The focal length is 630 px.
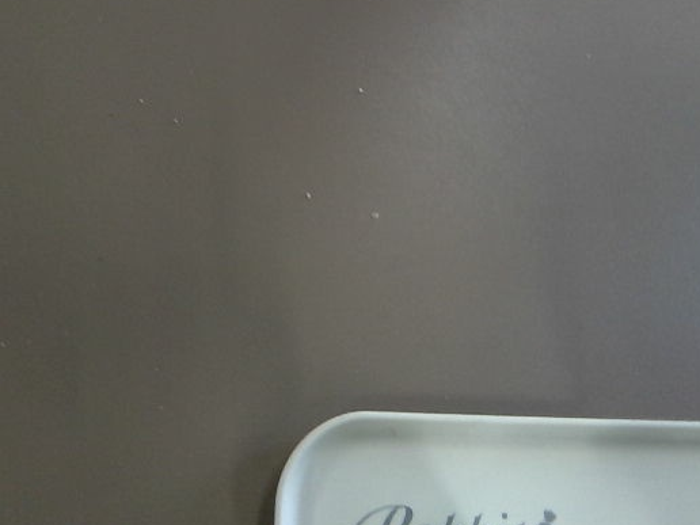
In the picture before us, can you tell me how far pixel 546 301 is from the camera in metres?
0.290

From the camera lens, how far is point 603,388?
28.5 centimetres

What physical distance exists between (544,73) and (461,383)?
164 mm

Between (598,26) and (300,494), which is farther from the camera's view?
(598,26)

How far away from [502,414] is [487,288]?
0.182 ft

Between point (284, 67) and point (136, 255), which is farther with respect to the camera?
point (284, 67)

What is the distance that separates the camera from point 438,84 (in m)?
0.308

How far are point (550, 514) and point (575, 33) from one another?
23.7 cm

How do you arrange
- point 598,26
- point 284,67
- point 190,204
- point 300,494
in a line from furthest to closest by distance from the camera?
point 598,26, point 284,67, point 190,204, point 300,494

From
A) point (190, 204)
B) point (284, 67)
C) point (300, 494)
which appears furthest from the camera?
point (284, 67)

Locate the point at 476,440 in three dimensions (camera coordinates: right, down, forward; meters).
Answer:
(0.053, 0.075, 0.268)

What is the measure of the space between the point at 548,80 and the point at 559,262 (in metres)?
0.096

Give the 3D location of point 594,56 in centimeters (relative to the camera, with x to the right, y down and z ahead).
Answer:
(12.8, -10.8, 32.8)

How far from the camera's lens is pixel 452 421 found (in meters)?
0.263

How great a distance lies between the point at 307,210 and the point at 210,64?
0.272 feet

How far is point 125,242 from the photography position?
26.4 centimetres

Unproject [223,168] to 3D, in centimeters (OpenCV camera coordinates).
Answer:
(-5.6, -4.2, 27.9)

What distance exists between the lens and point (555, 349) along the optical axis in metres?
0.286

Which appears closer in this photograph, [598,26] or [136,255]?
[136,255]

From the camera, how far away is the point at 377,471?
0.258 metres

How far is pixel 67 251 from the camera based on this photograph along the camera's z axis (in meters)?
0.259

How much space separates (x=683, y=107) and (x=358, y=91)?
0.174 meters

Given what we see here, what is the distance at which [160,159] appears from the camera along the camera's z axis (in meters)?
0.275
